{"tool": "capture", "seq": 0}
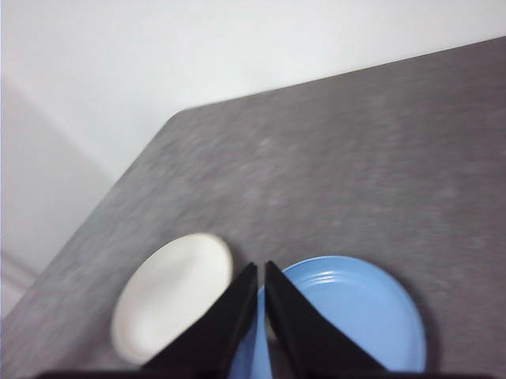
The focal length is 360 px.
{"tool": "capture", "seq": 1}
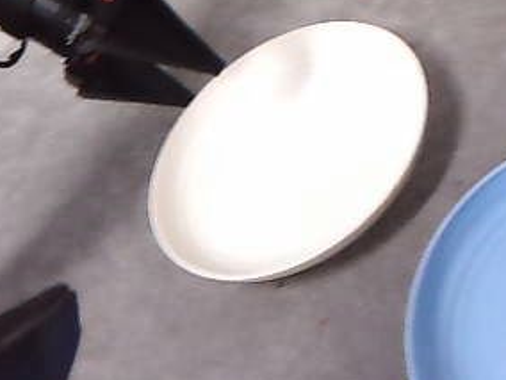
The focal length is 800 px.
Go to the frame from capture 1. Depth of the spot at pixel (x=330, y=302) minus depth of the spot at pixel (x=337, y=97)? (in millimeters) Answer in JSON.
{"answer_mm": -78}

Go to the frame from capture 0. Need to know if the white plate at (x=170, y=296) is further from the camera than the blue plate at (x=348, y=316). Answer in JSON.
{"answer": true}

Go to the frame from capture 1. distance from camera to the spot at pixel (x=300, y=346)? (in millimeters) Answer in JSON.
{"answer_mm": 455}

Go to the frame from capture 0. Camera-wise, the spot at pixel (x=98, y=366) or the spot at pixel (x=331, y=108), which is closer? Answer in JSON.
{"answer": "spot at pixel (x=98, y=366)"}

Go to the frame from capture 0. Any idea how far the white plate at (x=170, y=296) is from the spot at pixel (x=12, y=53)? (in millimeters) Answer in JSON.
{"answer_mm": 988}

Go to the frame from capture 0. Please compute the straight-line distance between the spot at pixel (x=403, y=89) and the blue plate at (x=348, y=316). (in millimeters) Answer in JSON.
{"answer_mm": 412}

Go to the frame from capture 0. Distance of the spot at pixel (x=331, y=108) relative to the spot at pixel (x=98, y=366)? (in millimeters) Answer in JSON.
{"answer_mm": 574}

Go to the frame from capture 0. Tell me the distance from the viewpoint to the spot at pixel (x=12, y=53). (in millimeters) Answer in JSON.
{"answer_mm": 1070}

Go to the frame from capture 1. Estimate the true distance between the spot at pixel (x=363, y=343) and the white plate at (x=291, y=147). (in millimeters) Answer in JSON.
{"answer_mm": 156}

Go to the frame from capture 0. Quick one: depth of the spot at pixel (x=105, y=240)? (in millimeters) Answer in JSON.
{"answer_mm": 743}

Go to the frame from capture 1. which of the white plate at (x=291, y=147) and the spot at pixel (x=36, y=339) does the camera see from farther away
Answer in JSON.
{"answer": "white plate at (x=291, y=147)"}

